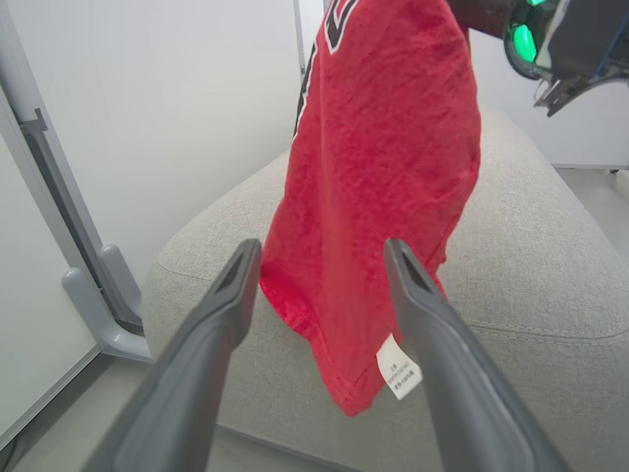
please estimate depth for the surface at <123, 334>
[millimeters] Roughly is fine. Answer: 656 mm
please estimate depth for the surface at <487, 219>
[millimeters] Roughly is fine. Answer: 336 mm
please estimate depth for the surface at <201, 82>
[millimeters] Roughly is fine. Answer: 827 mm
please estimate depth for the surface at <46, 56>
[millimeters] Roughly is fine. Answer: 498 mm
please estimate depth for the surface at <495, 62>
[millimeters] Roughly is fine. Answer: 1098 mm
